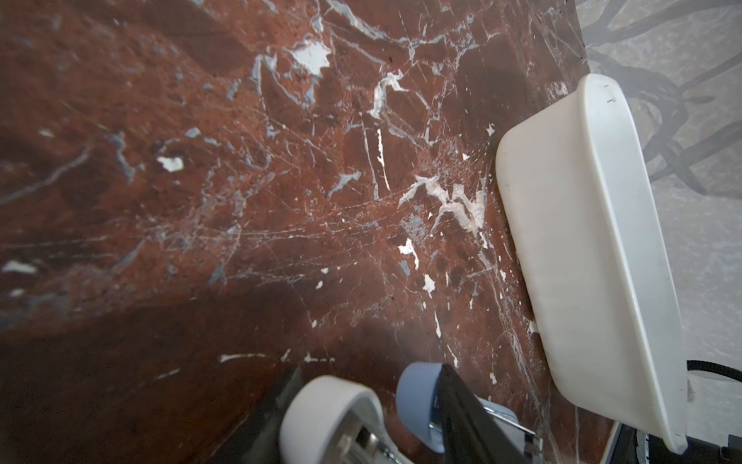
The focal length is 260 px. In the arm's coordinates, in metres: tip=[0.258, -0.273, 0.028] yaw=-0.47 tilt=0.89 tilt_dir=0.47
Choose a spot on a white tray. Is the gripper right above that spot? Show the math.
White tray: at (570, 169)
Going straight down, the gripper lands at: (339, 368)
Offset right in the picture ≈ 0.124 m
Offset up in the picture ≈ 0.096 m
Picture right, in the arm's axes = (cos(yaw), sin(yaw)) = (cos(-0.47), sin(-0.47)) = (0.892, -0.453)
Picture up, in the arm's axes = (-sin(yaw), cos(yaw)) = (0.453, 0.892)
Move = offset right × picture right + offset up × picture up = 0.124 × (0.892, -0.453) + 0.096 × (0.453, 0.892) = (0.154, 0.029) m
Target = tip + move = (0.258, -0.273) + (0.154, 0.029) = (0.412, -0.244) m
Distance to move = √(0.154² + 0.029²) = 0.157 m
Lined up (within 0.02 m)? 0.157 ≥ 0.02, so no
